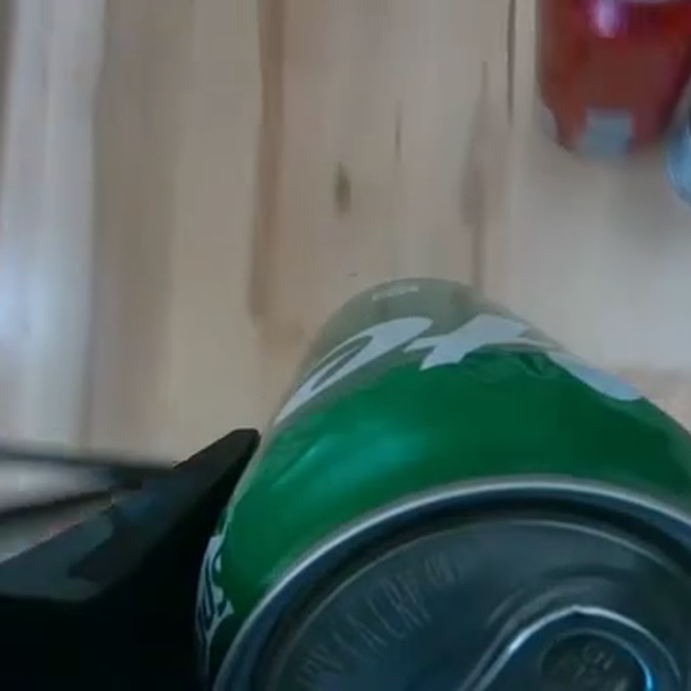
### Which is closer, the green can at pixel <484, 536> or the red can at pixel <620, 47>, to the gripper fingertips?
the green can

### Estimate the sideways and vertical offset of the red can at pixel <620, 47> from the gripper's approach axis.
right by 0.061 m / up by 0.079 m

